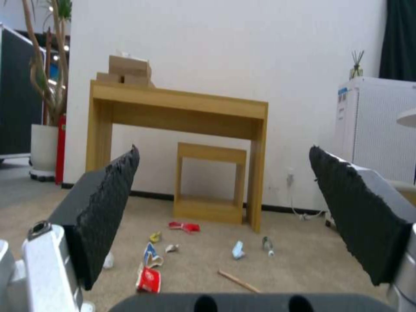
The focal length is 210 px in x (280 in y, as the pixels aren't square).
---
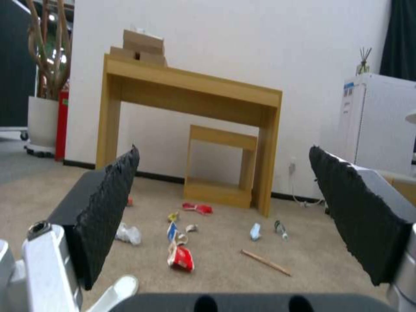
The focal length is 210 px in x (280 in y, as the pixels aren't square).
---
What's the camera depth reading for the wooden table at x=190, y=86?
Approximately 157 centimeters.
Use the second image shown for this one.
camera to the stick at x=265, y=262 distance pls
102 centimeters.
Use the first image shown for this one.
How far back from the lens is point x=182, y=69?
Approximately 217 centimeters.
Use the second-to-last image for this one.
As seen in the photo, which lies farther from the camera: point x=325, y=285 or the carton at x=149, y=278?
That would be point x=325, y=285.
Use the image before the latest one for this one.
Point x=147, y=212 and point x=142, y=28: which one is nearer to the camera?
Point x=147, y=212 is the nearer one.
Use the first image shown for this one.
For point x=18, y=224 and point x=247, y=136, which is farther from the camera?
That's point x=247, y=136.
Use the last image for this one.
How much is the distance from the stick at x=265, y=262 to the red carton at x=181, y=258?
Approximately 42 centimeters.
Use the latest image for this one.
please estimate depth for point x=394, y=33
Around 233 centimeters.
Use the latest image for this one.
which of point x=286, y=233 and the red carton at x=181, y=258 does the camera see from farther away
Point x=286, y=233 is deeper.
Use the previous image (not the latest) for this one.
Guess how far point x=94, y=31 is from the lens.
Roughly 213 centimeters from the viewpoint.
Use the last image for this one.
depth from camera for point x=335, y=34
228 centimeters.
